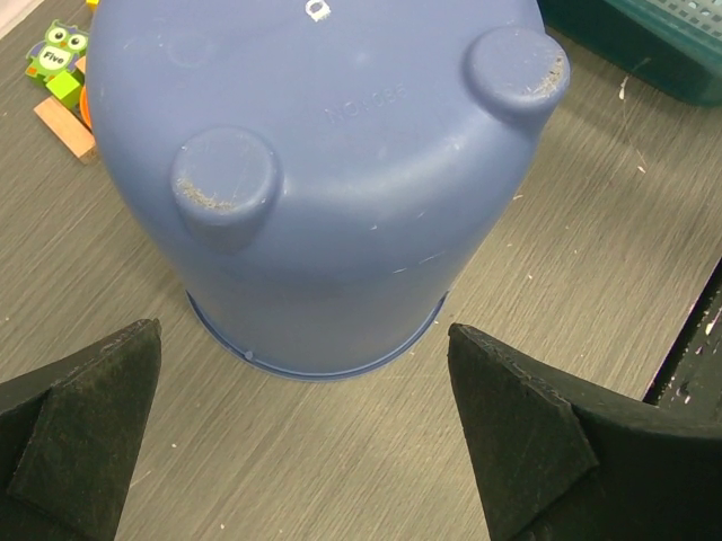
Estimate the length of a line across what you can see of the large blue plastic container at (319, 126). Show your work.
Physical size ≈ 15.4 cm
Edges: (119, 189), (516, 189)
Size in pixels = 516 - 119 = 397 px
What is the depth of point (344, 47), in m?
0.176
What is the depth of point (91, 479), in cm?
10.3
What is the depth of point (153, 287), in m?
0.430
